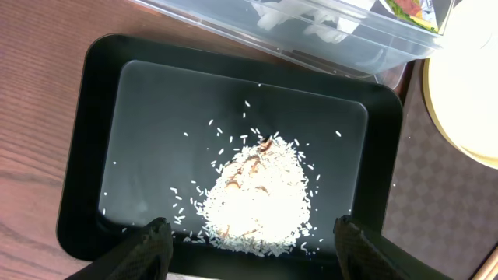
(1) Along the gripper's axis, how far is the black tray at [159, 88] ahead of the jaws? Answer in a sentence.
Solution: The forward offset of the black tray from the gripper's fingertips along the gripper's pointing direction is 16.9 centimetres.
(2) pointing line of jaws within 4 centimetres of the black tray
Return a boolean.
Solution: false
